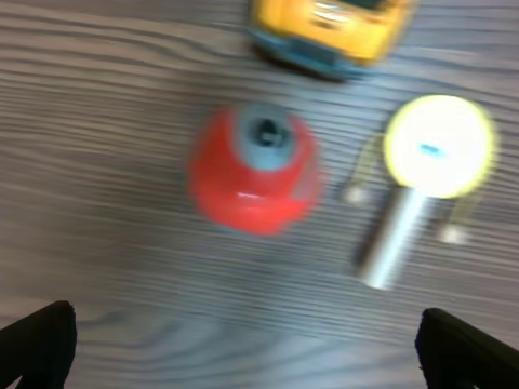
tool tip to the yellow toy truck located at (330, 36) along axis ... 3.1 inches
the yellow toy truck located at (330, 36) up/down from approach axis (gripper frame) ... up by 2.7 inches
the yellow toy truck located at (330, 36) left/right from fingers ... right by 1.3 inches
